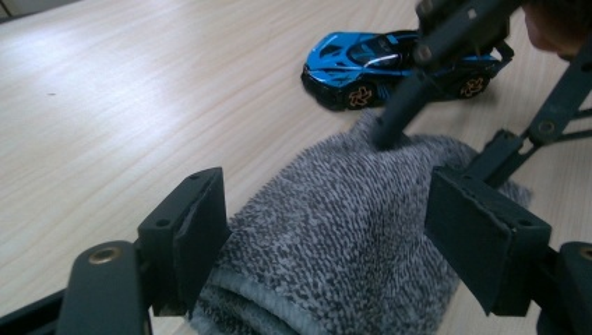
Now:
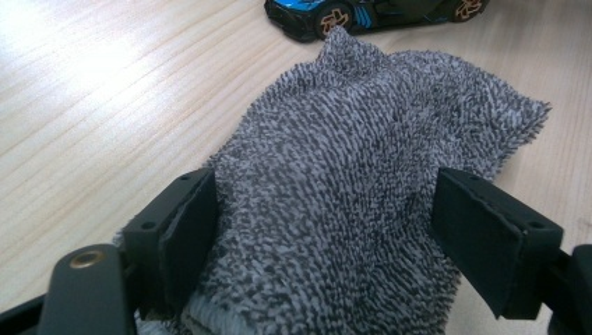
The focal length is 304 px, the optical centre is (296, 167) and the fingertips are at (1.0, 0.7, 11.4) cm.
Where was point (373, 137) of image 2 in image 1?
[401, 193]
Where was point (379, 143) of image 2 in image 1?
[405, 199]
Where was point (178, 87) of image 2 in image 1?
[229, 144]
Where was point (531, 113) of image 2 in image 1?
[517, 197]
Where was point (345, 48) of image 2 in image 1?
[375, 127]
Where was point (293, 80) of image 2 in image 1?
[339, 142]
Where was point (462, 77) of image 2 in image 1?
[468, 159]
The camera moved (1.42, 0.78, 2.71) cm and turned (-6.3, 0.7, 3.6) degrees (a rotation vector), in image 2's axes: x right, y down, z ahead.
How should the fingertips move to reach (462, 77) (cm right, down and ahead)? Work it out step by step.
In image 1: (468, 159)
Lens distortion: small
Without the rotation = (468, 159) rotated by (6.3, -0.7, -3.6) degrees = (463, 115)
Parallax in y = 115 - 77 = 38 px
Pixels from centre = 115 - 167 = -52 px
Depth = (focal length × move down - pixels from centre × move ahead) / parallax = (304 × 0.78 - (-52) × 2.71) / 38 = (237.12 - (-140.92)) / 38 = 378.04 / 38 = 9.9 cm
Right of the camera = (x - centre x) × depth / focal length = (462 - 296) × 9.9 / 304 = 5.4 cm
Down from the camera = (y - centre y) × depth / focal length = (77 - 167) × 9.9 / 304 = -2.9 cm
From the fingertips = (right, down, depth) - fingertips = (5.4, -2.9, 9.9) - (1.0, 0.7, 11.4) = (4.4, -3.6, -1.5) cm
Between the fingers? no
